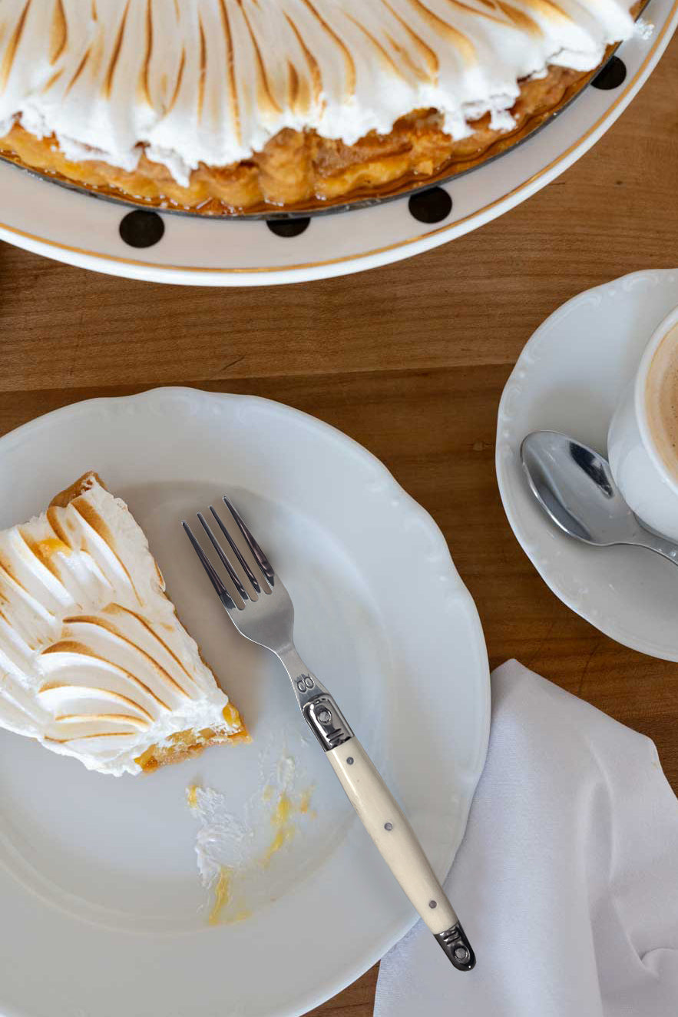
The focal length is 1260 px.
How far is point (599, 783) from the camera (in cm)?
40.4
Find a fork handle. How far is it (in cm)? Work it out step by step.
Position in the image: (398, 847)
Endpoints: (339, 746), (470, 969)
Span in pixels = √((470 − 339)² + (969 − 746)²) = 259 px
Real span ≈ 7.9 cm
Distance from the camera = focal length × real span / span in pixels = 1260 × 7.9 / 259 = 38.4 cm
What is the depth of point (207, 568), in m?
0.415
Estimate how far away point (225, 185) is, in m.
0.314
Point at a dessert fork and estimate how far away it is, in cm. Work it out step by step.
Position in the image: (329, 725)
Endpoints: (210, 505), (467, 969)
Span in pixels = √((467 − 210)² + (969 − 505)²) = 530 px
Real span ≈ 16.5 cm
Distance from the camera = focal length × real span / span in pixels = 1260 × 16.5 / 530 = 39.2 cm
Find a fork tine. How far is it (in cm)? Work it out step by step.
Position in the image: (252, 545)
Endpoints: (225, 496), (272, 587)
Span in pixels = √((272 − 225)² + (587 − 496)²) = 102 px
Real span ≈ 3.4 cm
Distance from the camera = focal length × real span / span in pixels = 1260 × 3.4 / 102 = 42.0 cm
